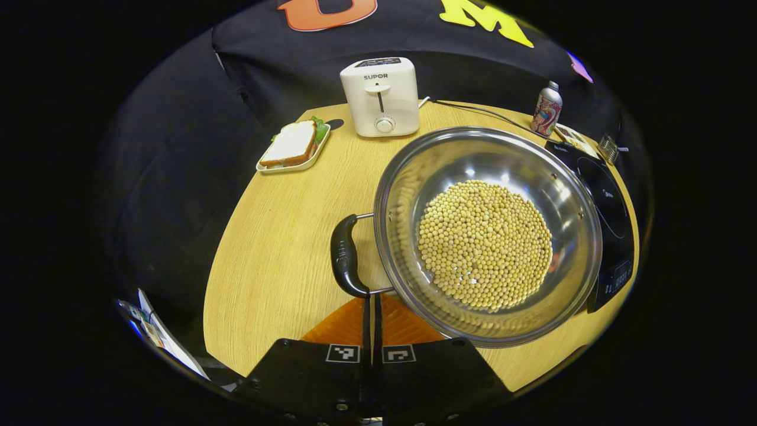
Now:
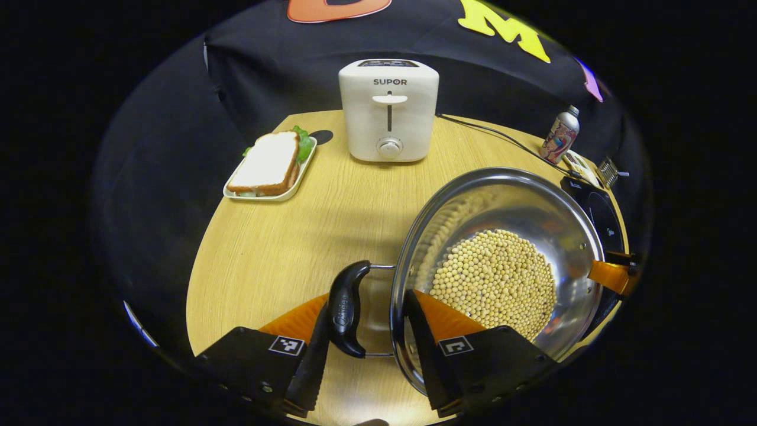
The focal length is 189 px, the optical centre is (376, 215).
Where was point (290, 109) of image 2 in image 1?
[307, 104]
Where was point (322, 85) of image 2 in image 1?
[330, 84]
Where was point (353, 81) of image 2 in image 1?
[350, 79]
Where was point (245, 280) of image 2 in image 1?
[270, 228]
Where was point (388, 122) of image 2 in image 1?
[380, 105]
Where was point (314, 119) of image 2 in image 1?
[328, 111]
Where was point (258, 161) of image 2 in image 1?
[283, 142]
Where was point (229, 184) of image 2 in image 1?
[262, 161]
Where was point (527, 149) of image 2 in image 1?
[517, 124]
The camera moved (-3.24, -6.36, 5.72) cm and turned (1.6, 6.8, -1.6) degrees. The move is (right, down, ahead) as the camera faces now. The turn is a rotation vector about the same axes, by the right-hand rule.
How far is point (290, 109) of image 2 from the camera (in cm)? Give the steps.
Match in image 1: (307, 104)
Lens distortion: too large to triangulate
Depth by eye ~ 42.8 cm
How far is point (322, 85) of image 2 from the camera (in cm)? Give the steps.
Match in image 1: (330, 84)
Lens distortion: too large to triangulate
Depth by eye ~ 37.7 cm
